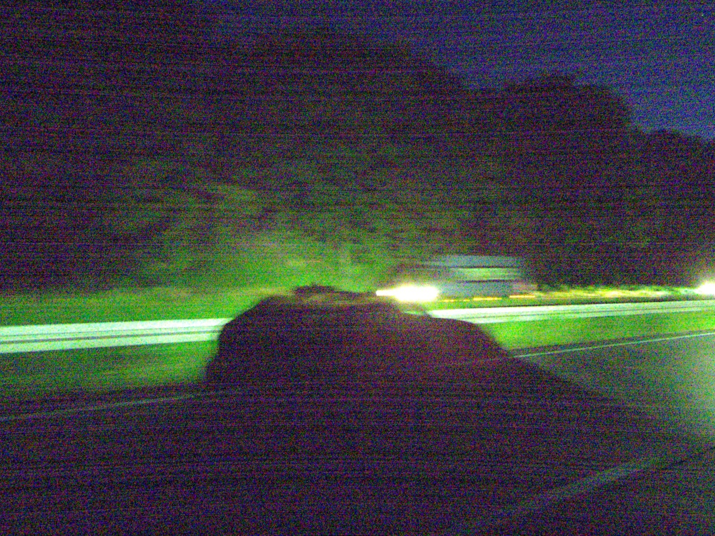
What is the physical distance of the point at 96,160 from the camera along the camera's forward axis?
76.2 ft

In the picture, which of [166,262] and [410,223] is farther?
[410,223]

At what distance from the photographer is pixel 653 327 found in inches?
477

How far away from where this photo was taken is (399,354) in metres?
7.61

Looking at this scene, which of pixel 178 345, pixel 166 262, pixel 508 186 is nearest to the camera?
pixel 178 345

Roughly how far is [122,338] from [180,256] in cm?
1954

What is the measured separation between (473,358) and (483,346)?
1.08 metres

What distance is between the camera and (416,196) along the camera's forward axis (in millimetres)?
27020

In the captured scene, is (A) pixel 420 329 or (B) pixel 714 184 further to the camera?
(B) pixel 714 184

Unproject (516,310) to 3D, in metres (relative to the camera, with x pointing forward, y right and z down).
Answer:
(9.53, 3.41, 0.87)

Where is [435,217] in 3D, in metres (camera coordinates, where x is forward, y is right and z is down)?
(27.25, 4.81, -2.99)

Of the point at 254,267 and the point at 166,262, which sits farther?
the point at 254,267

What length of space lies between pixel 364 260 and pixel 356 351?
21.6 meters

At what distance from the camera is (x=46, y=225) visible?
1124 inches

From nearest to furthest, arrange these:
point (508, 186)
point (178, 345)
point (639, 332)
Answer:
point (178, 345), point (639, 332), point (508, 186)

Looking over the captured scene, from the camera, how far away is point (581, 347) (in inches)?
359

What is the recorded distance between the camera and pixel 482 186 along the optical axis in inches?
1127

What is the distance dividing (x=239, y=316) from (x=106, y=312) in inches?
67.2

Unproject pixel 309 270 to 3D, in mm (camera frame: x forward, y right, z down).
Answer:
(30520, -3387, 127)

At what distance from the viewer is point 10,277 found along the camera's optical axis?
21.7 metres

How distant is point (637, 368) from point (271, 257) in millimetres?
23125

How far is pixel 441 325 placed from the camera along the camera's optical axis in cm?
851

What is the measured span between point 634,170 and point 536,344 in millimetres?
35075
